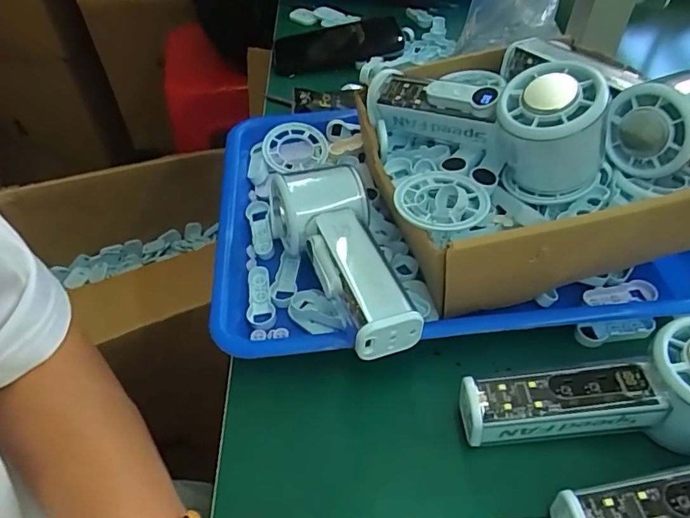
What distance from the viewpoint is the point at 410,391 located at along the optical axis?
31.5cm

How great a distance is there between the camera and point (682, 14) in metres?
0.803

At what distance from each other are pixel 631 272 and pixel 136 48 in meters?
1.212

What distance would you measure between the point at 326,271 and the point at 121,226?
659 millimetres

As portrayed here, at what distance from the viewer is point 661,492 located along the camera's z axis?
0.235m

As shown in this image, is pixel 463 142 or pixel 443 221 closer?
pixel 443 221

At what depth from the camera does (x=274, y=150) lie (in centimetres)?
45.8

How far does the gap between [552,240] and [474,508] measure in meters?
0.152

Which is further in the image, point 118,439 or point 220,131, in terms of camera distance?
point 220,131

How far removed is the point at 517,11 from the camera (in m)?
0.446

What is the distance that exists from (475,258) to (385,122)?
13.4cm

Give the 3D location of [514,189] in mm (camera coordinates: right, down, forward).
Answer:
(110, -45, 328)

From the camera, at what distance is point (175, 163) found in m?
0.841

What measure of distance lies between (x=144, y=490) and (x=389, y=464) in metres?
0.131

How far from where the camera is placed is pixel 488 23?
1.591 feet

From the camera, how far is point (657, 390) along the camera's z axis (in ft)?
0.855

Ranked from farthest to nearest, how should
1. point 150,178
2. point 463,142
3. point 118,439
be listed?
point 150,178
point 463,142
point 118,439

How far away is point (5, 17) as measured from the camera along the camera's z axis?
45.84 inches

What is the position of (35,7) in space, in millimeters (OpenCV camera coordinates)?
(-709, -575, 1163)

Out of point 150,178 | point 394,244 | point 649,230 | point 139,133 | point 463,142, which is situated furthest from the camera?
point 139,133

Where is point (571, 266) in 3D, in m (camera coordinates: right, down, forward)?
(0.139, 0.004, 0.310)

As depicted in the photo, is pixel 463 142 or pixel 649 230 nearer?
pixel 649 230

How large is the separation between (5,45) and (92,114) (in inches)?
9.25
